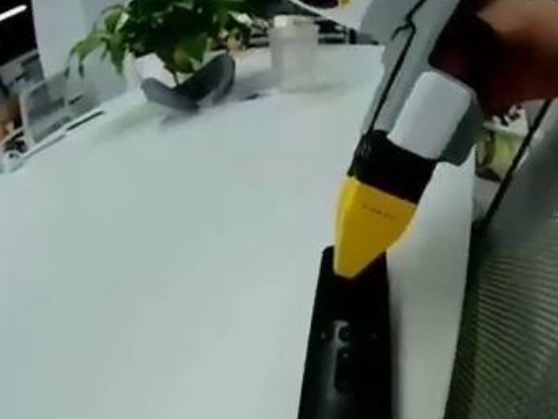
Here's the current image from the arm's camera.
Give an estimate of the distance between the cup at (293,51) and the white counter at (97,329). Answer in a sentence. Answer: A string stretched from the cup at (293,51) to the white counter at (97,329) would measure 50.9 centimetres.
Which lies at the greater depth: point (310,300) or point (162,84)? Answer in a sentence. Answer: Between point (310,300) and point (162,84), the greater distance from the camera belongs to point (162,84).
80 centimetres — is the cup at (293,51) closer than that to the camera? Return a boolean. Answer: True
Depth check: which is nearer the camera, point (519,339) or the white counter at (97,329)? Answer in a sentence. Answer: Of point (519,339) and the white counter at (97,329), the one in front from the camera's view is point (519,339).
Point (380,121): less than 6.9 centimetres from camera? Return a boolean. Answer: False
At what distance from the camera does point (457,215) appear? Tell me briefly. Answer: The camera is separated from point (457,215) by 23.5 centimetres.
